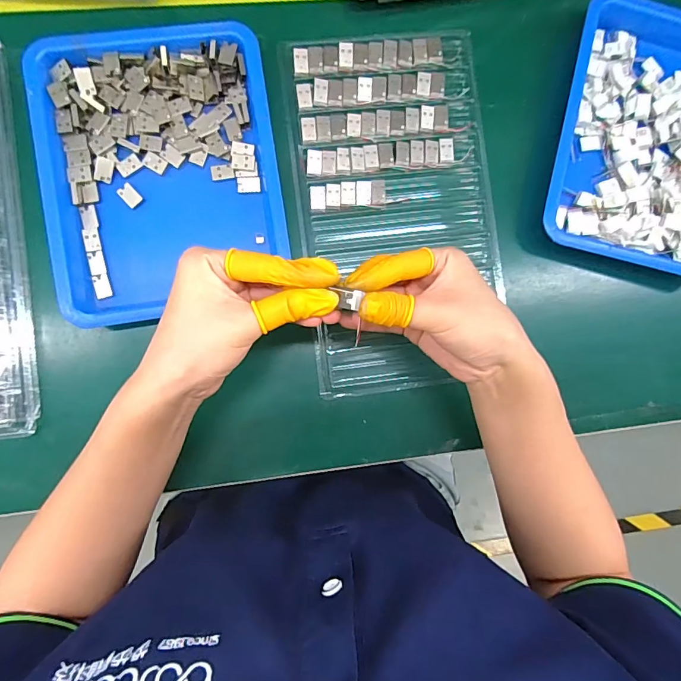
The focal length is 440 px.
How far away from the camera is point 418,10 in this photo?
1.192 feet

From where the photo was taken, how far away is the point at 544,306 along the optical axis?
0.382 metres

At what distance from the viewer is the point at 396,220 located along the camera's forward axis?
36.1cm

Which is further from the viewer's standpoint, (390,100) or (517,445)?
(390,100)

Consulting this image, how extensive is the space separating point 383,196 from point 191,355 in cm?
21.0

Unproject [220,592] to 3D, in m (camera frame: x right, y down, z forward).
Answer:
(-0.062, 0.130, 0.226)

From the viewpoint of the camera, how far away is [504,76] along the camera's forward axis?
38.3 centimetres

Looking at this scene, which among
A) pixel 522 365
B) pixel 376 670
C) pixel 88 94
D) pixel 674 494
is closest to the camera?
pixel 376 670

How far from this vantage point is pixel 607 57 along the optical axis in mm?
380

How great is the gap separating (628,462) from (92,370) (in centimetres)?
157.5

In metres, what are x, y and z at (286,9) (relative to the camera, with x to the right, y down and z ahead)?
(-0.044, -0.273, 0.361)

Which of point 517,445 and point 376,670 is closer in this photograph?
point 376,670

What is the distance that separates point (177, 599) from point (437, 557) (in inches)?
5.59

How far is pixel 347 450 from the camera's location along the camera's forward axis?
364 mm

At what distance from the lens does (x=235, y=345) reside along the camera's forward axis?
246mm

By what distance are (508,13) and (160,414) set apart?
437mm

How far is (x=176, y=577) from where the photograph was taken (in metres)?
0.242

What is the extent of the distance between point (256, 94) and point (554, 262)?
0.936 ft

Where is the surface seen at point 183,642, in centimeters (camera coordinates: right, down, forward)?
(-7.2, 13.8, 20.0)

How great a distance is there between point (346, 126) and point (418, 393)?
0.228 metres

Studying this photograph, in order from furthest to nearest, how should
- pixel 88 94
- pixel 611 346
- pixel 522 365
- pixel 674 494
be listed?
pixel 674 494 > pixel 611 346 > pixel 88 94 > pixel 522 365

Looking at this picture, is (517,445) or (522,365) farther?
(517,445)

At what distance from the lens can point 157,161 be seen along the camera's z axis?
34.6cm
